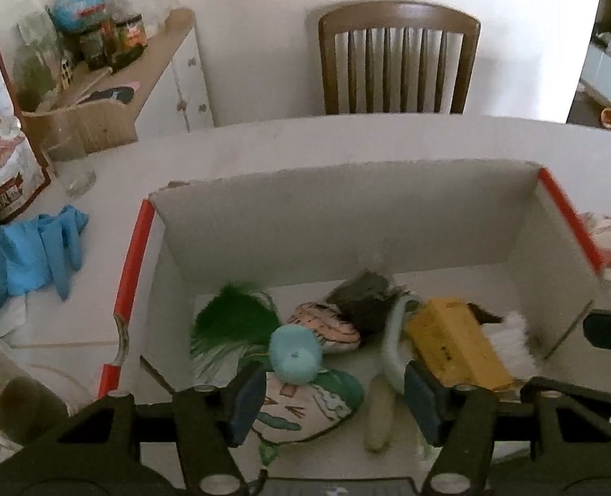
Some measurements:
1. i need the depth for the surface at (266,76)
(Unit: centimeters) Answer in JSON.
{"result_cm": 106.5}
2. What's the distance to the surface at (401,392) from the camera position in centimeters? Answer in JSON.
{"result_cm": 21.9}
3. So how far away from us is the surface at (607,360) in this picture in centimeters? Answer in JSON.
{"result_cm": 17.2}
